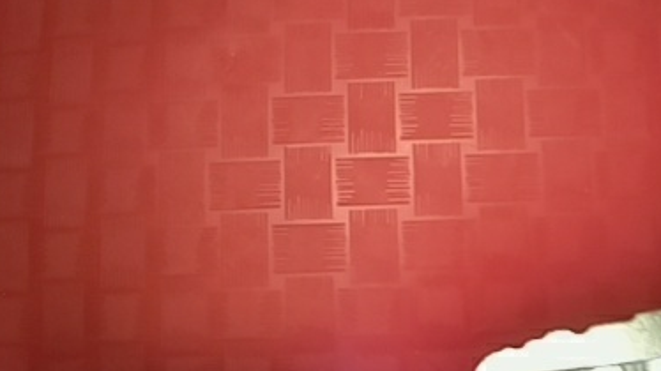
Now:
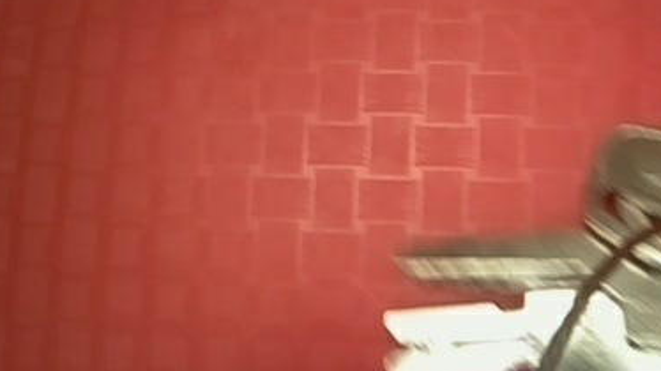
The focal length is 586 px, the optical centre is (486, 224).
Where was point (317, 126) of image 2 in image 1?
[347, 159]
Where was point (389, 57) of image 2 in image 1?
[428, 72]
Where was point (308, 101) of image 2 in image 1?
[333, 129]
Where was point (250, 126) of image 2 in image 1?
[264, 162]
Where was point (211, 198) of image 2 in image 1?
[222, 252]
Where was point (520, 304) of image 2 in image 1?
moved
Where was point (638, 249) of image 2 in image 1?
moved
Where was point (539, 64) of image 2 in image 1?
[605, 74]
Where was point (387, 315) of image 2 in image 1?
moved
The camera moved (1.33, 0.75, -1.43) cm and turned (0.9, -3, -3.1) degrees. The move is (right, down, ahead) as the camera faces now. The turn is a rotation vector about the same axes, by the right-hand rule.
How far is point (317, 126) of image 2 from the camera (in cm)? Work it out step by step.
Same point in image 1: (347, 159)
Lens distortion: small
With the camera's turn undone = (347, 159) rotated by (-0.9, 3, 3.1) degrees = (383, 162)
Disparity in x = 383 - 317 = 66 px
Pixels from centre = 383 - 486 = -103 px
Depth = (focal length * move right - pixels from centre * move ahead) / disparity = (586 * 1.33 - (-103) * (-1.43)) / 66 = (779.38 - 147.29) / 66 = 632.09 / 66 = 9.6 cm
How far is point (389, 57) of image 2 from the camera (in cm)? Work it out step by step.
Same point in image 1: (428, 72)
Lens distortion: small
With the camera's turn undone = (428, 72) rotated by (-0.9, 3, 3.1) degrees = (467, 80)
Disparity in x = 467 - 389 = 78 px
Pixels from centre = 467 - 486 = -19 px
Depth = (focal length * move right - pixels from centre * move ahead) / disparity = (586 * 1.33 - (-19) * (-1.43)) / 78 = (779.38 - 27.17) / 78 = 752.21 / 78 = 9.6 cm
